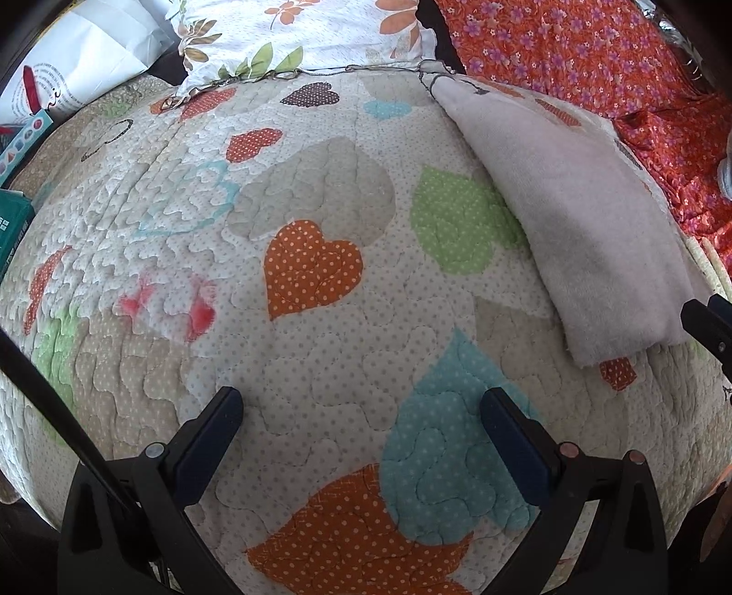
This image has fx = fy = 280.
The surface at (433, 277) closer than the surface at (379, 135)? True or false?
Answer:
True.
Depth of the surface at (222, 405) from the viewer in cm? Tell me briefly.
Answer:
9.0 centimetres, roughly.
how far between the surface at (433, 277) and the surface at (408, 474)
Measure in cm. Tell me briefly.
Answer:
9.4 centimetres or so.
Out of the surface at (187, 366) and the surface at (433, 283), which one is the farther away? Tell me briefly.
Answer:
The surface at (433, 283), it's more distant.
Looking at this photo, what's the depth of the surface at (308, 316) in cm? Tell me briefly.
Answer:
It's roughly 13.0 centimetres from the lens.
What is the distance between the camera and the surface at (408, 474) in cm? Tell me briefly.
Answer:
Somewhere near 9.7 centimetres.
